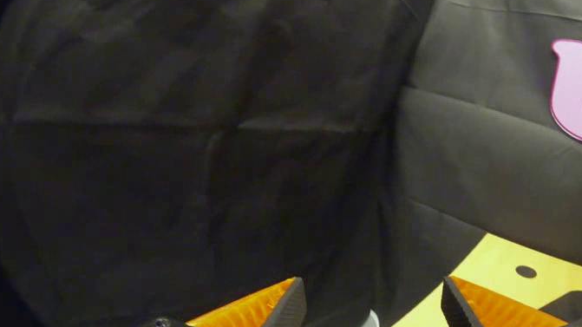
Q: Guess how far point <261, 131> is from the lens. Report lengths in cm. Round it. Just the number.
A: 46
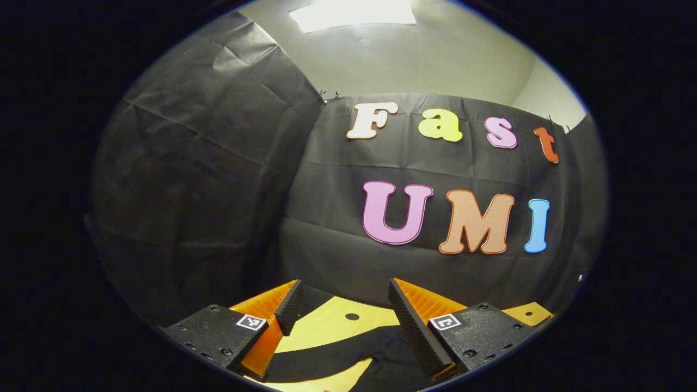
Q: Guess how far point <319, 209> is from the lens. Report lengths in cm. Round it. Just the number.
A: 87
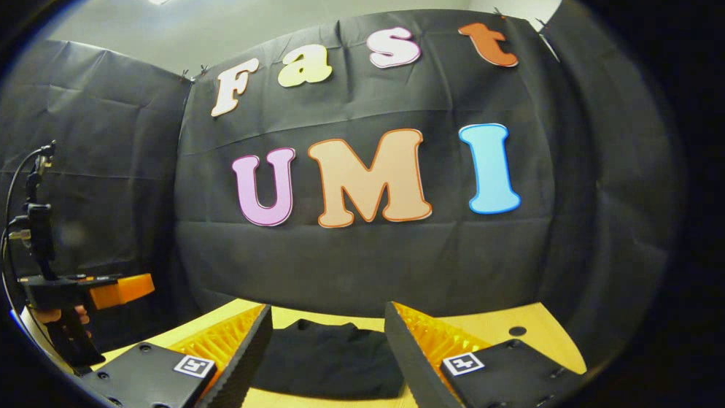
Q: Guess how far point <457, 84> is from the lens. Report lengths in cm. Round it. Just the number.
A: 64
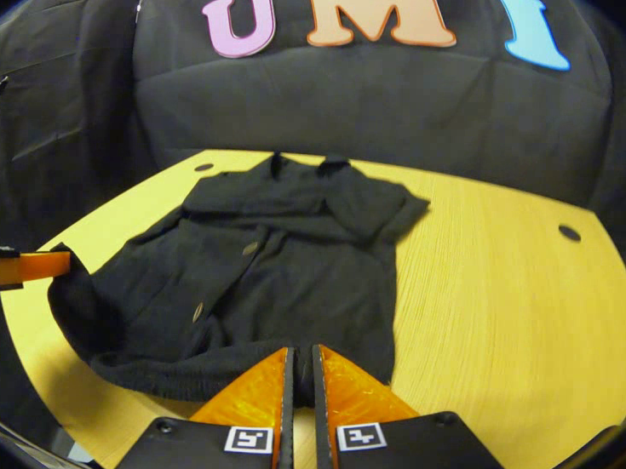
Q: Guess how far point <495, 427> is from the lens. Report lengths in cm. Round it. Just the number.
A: 14
